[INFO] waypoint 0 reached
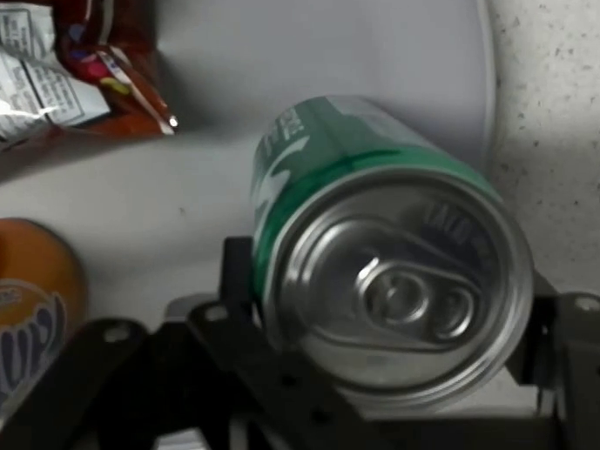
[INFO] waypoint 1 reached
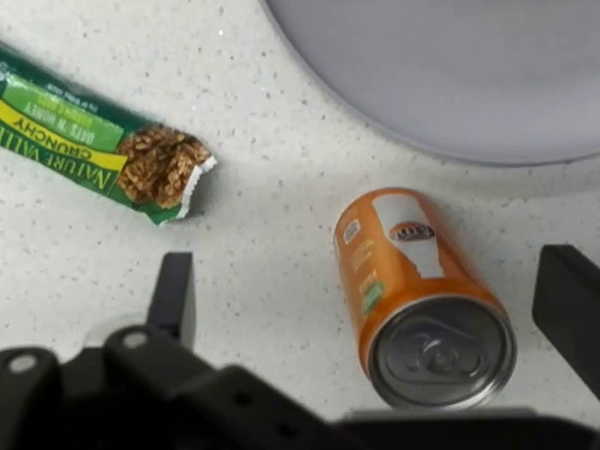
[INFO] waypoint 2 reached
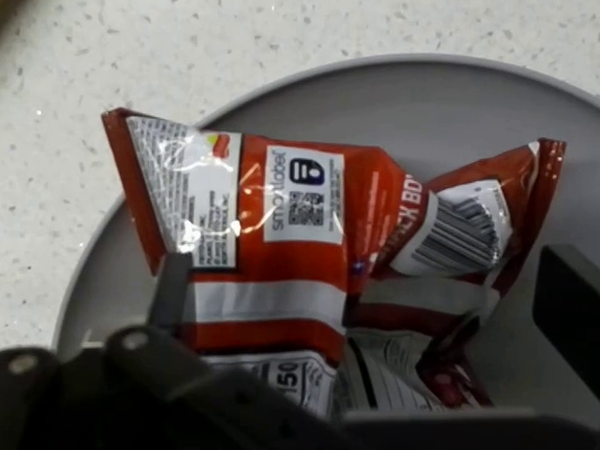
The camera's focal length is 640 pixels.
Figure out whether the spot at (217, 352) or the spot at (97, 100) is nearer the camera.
spot at (217, 352)

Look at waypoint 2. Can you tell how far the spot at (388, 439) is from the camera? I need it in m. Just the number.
0.094

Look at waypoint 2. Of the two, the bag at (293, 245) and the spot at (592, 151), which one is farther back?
spot at (592, 151)

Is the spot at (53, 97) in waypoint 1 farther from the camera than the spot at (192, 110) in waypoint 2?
Yes.

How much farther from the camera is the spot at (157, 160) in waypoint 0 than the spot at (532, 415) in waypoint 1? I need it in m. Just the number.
0.125

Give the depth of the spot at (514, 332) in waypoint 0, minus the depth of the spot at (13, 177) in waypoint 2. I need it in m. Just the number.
-0.093

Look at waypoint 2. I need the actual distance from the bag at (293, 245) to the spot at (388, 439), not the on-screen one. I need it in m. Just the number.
0.090

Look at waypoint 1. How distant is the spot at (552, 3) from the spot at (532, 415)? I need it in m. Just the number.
0.233

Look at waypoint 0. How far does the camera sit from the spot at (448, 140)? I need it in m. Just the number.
0.222

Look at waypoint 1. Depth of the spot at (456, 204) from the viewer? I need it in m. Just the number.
0.324

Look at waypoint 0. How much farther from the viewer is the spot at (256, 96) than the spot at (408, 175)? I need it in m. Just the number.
0.093

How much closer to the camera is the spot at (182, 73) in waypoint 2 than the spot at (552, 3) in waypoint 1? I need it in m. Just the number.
0.059

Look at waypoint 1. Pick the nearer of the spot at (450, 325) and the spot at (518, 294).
spot at (450, 325)

